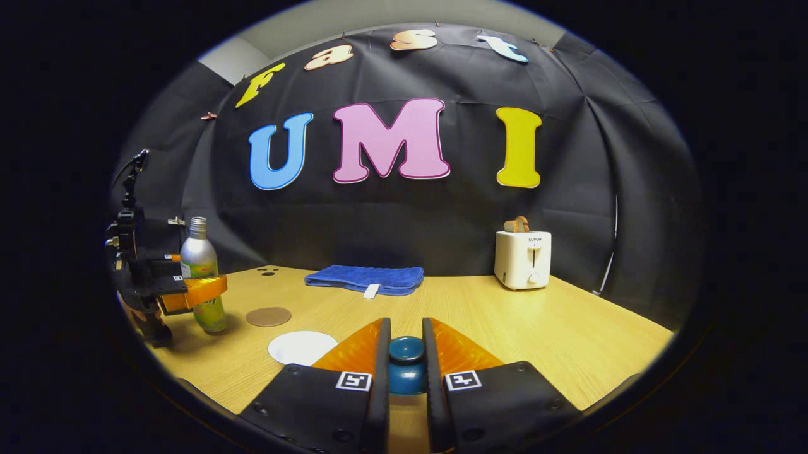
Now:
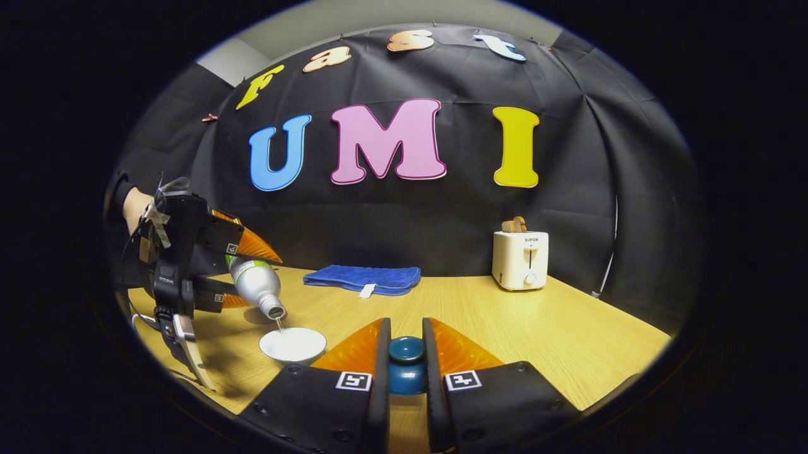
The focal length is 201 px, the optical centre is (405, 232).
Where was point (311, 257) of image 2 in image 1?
[312, 257]
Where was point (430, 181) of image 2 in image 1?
[434, 180]
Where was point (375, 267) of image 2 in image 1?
[377, 267]
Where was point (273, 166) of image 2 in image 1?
[274, 165]
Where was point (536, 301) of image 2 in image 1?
[540, 300]
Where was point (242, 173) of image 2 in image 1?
[241, 172]
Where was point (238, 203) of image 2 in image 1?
[237, 203]
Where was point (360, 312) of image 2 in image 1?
[363, 312]
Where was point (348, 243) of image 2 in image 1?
[350, 242]
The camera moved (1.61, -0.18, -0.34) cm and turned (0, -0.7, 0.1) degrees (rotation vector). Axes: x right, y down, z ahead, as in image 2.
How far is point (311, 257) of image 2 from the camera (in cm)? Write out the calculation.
In image 1: (312, 257)
Lens distortion: small
Corrected for the turn = (312, 257) rotated by (0, 0.7, -0.1) degrees = (315, 257)
Shift in x = 315 − 311 = 4 px, too small to triangulate
Depth by eye ≈ 72.6 cm
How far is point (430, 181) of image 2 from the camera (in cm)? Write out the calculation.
In image 1: (434, 180)
Lens distortion: too large to triangulate
Depth by eye ≈ 60.2 cm
